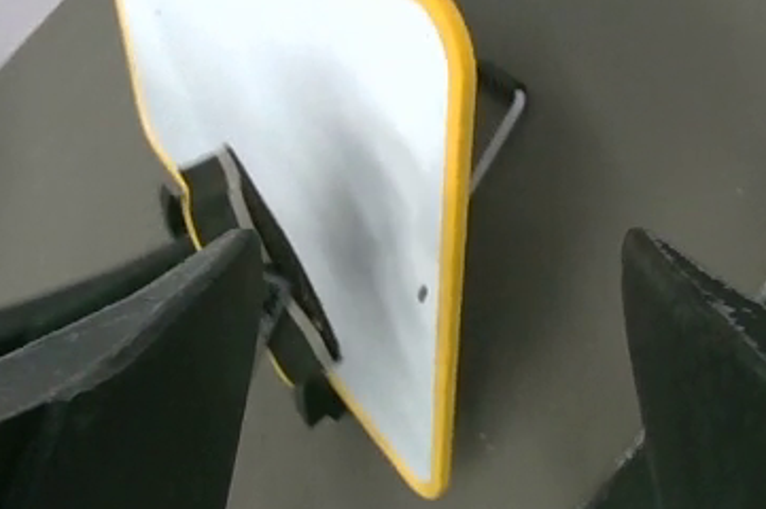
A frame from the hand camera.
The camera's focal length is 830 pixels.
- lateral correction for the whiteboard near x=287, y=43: Left
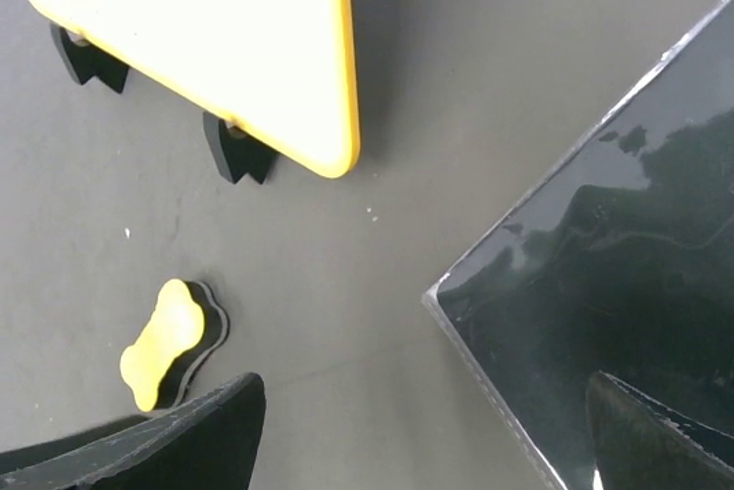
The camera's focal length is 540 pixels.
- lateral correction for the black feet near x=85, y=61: Left
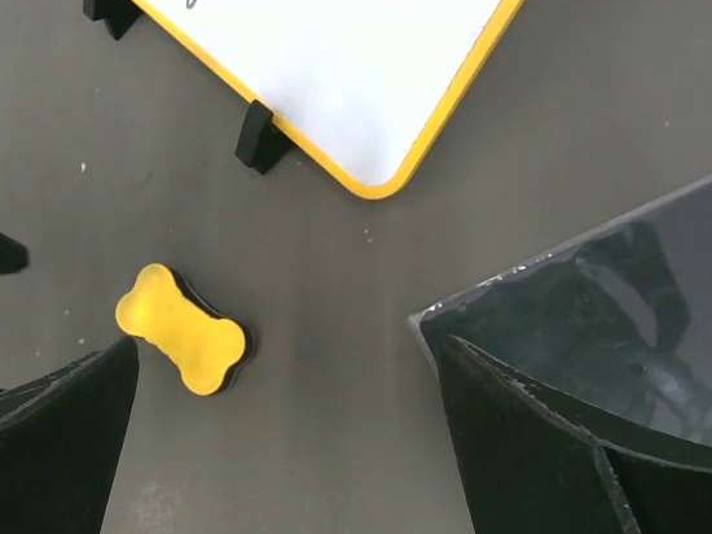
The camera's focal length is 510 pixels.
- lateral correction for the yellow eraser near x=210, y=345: Left
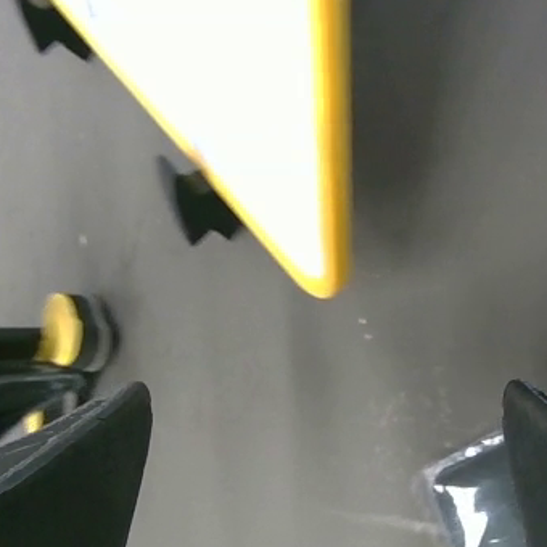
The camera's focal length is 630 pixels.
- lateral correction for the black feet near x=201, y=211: Left
